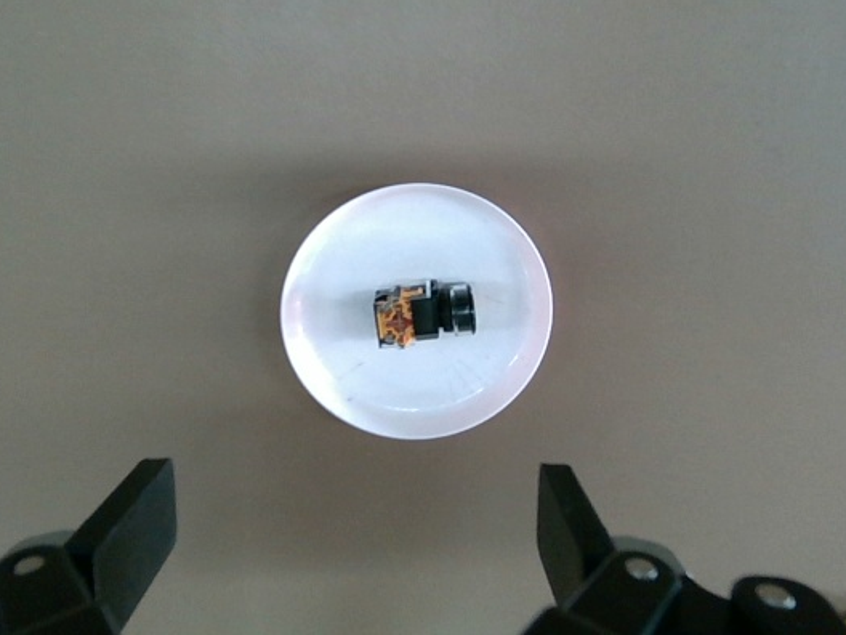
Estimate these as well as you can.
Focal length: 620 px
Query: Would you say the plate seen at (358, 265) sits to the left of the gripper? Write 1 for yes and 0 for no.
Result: 1
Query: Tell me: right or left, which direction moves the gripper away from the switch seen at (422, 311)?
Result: Left.
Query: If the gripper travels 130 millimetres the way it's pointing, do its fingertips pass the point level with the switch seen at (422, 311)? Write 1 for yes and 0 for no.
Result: 0
